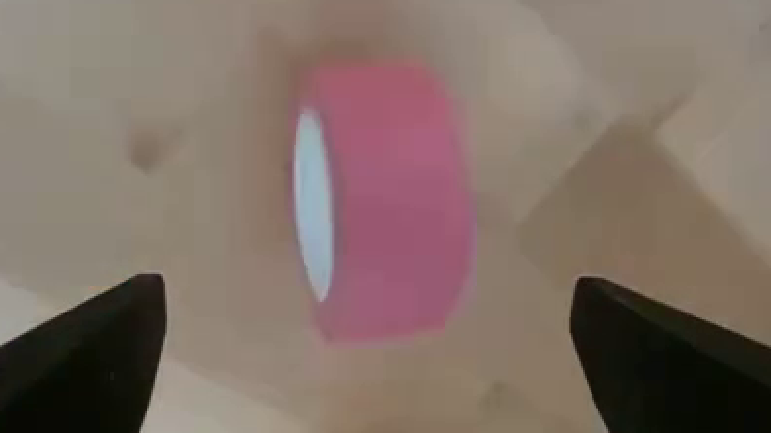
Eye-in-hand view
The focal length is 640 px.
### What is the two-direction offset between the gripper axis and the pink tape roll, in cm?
right: 0.1 cm, up: 1.5 cm

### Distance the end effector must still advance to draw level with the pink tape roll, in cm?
1.1 cm

